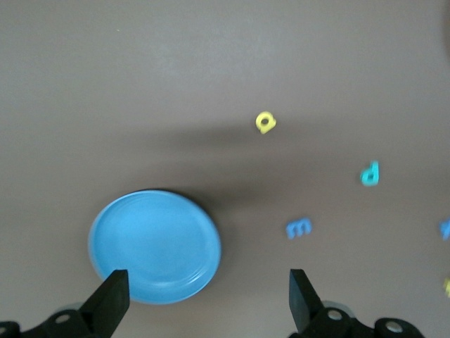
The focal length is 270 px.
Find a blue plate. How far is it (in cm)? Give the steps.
Location: (153, 234)
Opposite edges: (103, 209), (207, 282)
Size in the image = sqrt((207 - 103)^2 + (282 - 209)^2) = 127 px
Real size: about 19.7 cm
Depth = focal length * real size / size in the image = 270 * 19.7 / 127 = 41.9 cm
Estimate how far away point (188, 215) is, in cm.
42.2
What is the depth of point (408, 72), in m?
0.372
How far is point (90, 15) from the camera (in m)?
0.345
